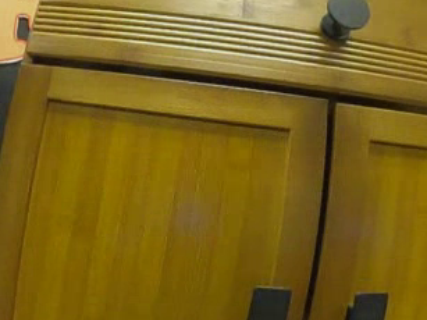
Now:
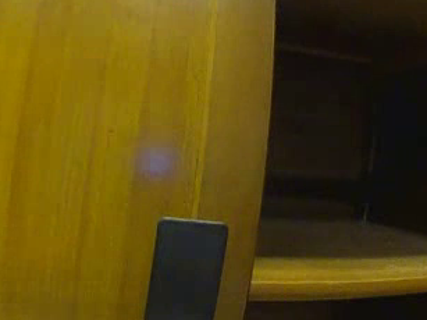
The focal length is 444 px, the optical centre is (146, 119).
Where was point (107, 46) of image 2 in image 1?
[224, 184]
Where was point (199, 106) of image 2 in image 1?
[278, 219]
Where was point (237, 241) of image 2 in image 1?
[298, 299]
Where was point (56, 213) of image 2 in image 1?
[189, 285]
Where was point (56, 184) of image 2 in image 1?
[190, 268]
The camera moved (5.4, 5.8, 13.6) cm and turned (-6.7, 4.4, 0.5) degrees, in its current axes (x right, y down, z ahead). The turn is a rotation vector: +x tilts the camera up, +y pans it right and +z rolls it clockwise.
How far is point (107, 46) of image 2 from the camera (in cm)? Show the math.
Match in image 1: (224, 184)
Lens distortion: too large to triangulate
Depth ≈ 21.6 cm
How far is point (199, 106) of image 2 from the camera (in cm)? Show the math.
Match in image 1: (278, 219)
Lens distortion: too large to triangulate
Depth ≈ 22.1 cm
